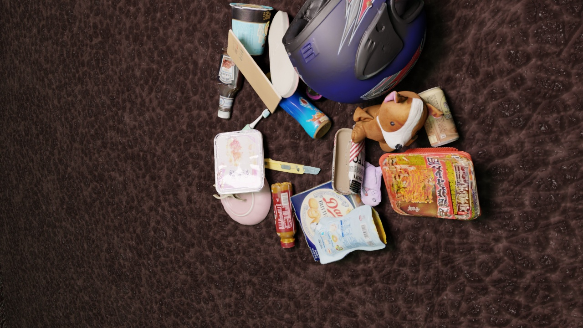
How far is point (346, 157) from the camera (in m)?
0.946
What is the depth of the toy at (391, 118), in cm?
86.5
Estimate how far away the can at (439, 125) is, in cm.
87.0
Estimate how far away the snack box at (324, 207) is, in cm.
106.0
